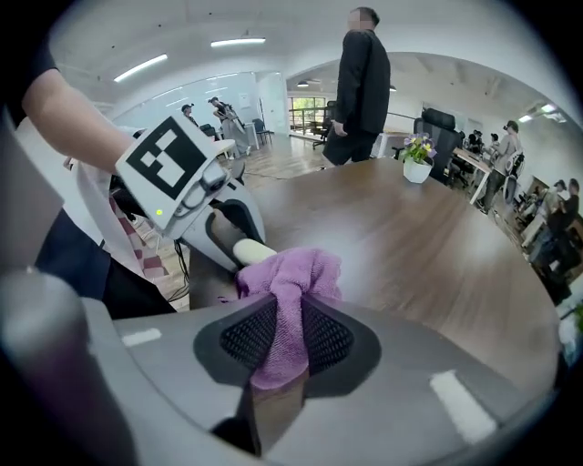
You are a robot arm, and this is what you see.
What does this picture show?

A gripper holds a purple cloth at a brown table with a small pot of flowers on it, while a person in a dark suit stands behind the table and others are in the background of a large office-like room.

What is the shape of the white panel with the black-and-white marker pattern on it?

Roughly square

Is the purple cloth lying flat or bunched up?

The purple cloth is bunched up.

Between the point at column 298, row 139 and the point at column 270, row 299, which is further from where the shot was taken?

The point at column 298, row 139.

camera to the point at column 271, row 110 longer than camera to the point at column 231, row 241? Reply YES or NO.

YES.

What distance is the spot at column 248, row 249 from the camera at, in feet?

0.6 feet.

